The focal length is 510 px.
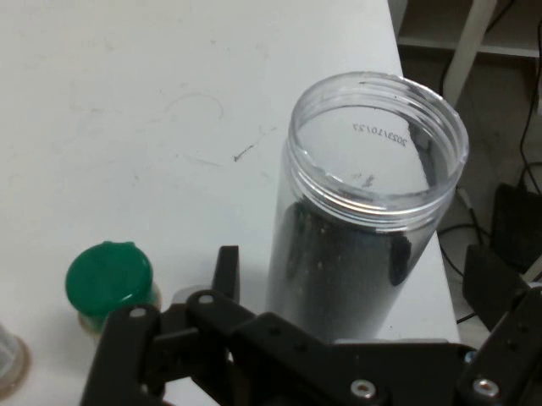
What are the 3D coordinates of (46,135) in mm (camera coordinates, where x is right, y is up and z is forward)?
(-176, 52, 404)

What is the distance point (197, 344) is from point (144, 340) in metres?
0.018

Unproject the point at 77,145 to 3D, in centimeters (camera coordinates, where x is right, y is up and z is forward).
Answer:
(-15.0, 4.4, 39.9)

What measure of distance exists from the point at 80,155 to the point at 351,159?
0.876ft

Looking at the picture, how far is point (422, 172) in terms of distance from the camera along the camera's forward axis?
0.184m

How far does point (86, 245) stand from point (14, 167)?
3.68 inches

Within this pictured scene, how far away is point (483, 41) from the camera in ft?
3.345

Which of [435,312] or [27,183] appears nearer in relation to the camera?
[435,312]

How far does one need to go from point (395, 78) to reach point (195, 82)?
28.9 cm

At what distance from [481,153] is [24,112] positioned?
1026 millimetres

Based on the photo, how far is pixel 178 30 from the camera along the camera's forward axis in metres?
0.494

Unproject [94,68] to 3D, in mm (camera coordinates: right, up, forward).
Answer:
(-156, 119, 455)

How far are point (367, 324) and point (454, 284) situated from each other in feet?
2.700

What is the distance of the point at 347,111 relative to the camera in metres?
0.193

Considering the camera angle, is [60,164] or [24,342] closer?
[24,342]

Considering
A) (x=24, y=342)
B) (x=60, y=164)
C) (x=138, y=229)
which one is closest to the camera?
(x=24, y=342)

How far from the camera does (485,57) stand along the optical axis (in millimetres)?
1396

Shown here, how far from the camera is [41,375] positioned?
0.293m

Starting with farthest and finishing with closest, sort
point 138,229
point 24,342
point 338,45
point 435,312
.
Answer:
point 338,45 → point 138,229 → point 435,312 → point 24,342

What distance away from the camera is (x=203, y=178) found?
0.386m

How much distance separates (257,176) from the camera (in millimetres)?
389

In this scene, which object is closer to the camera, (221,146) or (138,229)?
(138,229)

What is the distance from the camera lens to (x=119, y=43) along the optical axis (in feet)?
1.567
